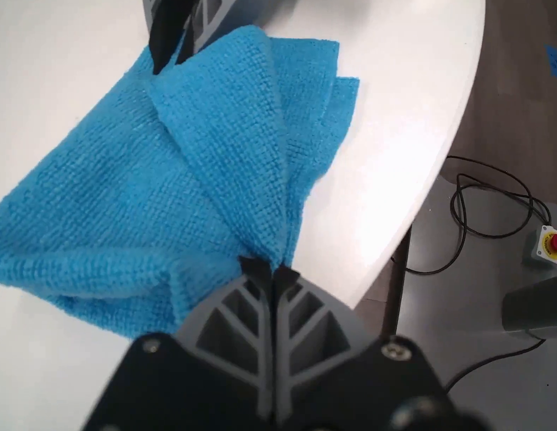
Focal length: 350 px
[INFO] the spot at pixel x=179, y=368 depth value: 0.07 metres
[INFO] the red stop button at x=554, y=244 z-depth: 0.65 metres
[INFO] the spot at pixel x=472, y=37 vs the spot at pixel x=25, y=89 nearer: The spot at pixel x=472, y=37
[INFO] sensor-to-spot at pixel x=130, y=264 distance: 0.10 metres
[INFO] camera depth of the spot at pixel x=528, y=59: 0.97 metres
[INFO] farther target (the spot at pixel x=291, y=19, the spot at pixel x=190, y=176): The spot at pixel x=291, y=19
